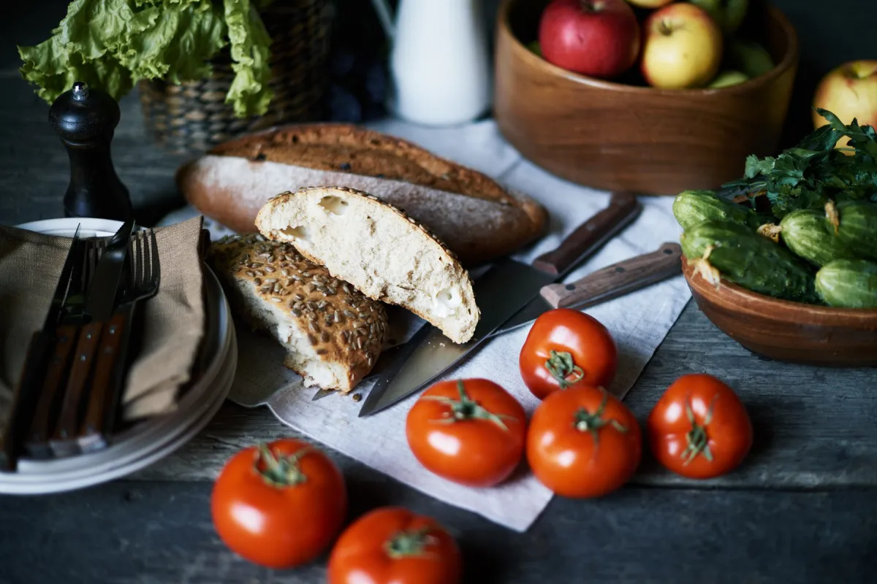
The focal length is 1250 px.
How far apart are the spot at pixel (336, 331) and the loaf of bread located at (368, 171) in real space, point to point in centimeters? Answer in a sentence.
The spot at pixel (336, 331) and the loaf of bread located at (368, 171) are 18.3 cm apart.
Report the depth value at the black pepper grinder located at (89, 153). (in centimeters) Answer in a sentence.
From the lens, the black pepper grinder located at (89, 153) is about 94.6 cm away.
Need the camera-distance difference: the spot at pixel (300, 147) minus the spot at pixel (336, 331). (in centimeters) Answer in a sentence.
From the camera, the spot at pixel (300, 147) is more distant than the spot at pixel (336, 331) by 15.8 cm.
Give me the range from the camera to the sliced bread half located at (376, 253). (in centimeters) Answer in a sentence.
The sliced bread half located at (376, 253) is at a depth of 90.7 cm.
